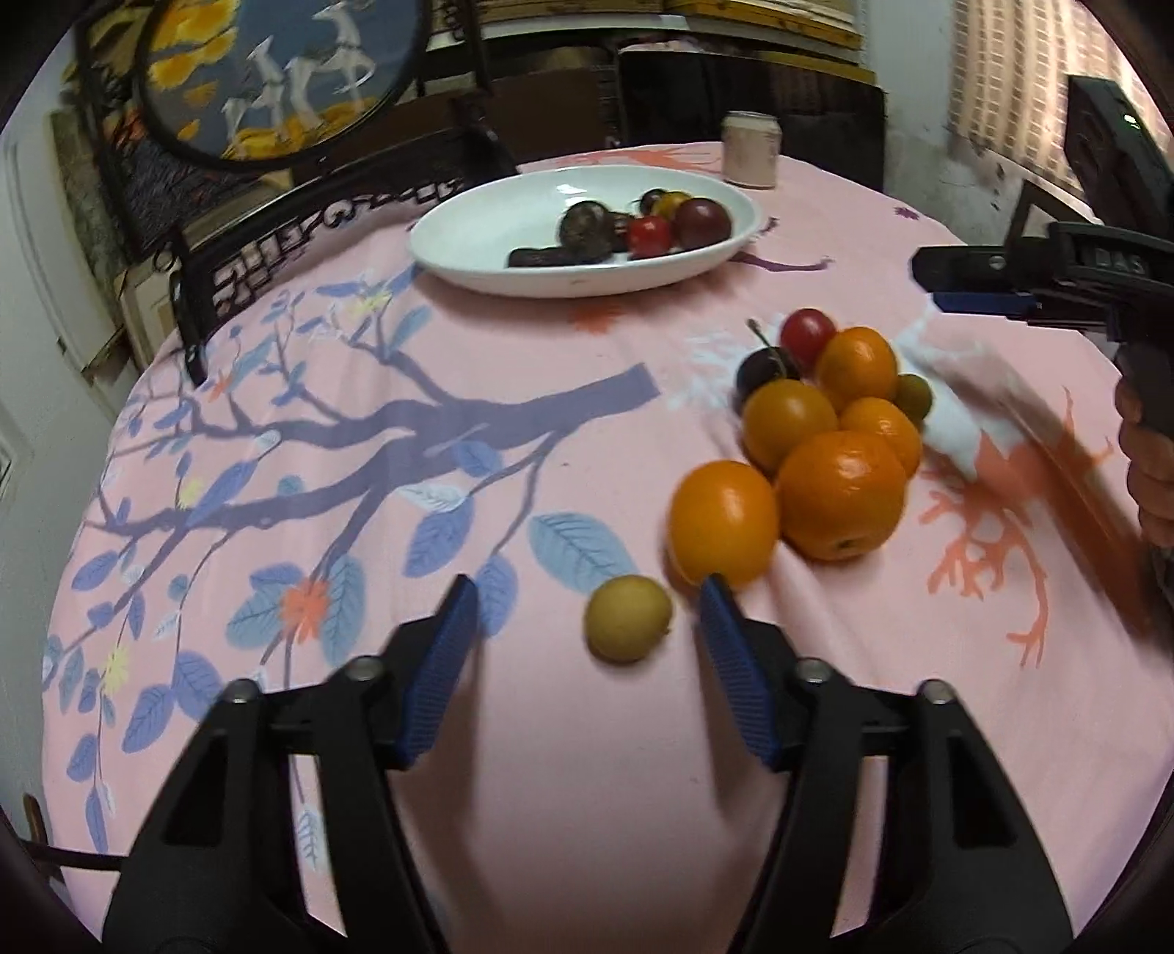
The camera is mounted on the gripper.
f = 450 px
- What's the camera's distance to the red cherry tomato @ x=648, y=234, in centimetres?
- I'd say 25.4 centimetres.
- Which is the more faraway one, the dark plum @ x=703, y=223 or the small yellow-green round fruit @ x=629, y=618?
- I'd go with the dark plum.
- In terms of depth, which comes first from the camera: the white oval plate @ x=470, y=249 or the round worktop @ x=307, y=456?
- Pretty sure it's the round worktop.
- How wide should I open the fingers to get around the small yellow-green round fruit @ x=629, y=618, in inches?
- 1.0 inches or so.
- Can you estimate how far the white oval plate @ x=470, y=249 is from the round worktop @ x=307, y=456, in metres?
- That's roughly 0.206 metres.
